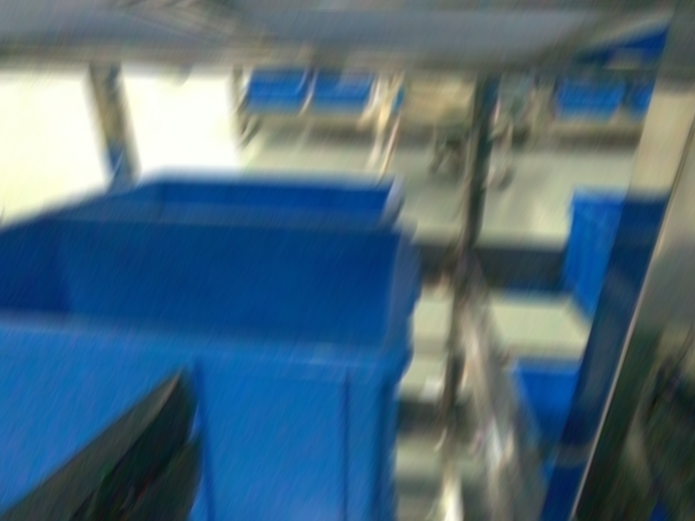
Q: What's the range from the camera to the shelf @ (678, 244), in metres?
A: 0.189 m.
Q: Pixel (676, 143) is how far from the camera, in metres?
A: 0.175 m.
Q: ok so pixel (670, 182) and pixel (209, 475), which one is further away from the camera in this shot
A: Pixel (209, 475).
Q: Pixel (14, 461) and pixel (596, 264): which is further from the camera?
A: Pixel (596, 264).
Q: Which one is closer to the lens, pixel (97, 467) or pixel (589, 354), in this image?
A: Pixel (97, 467).
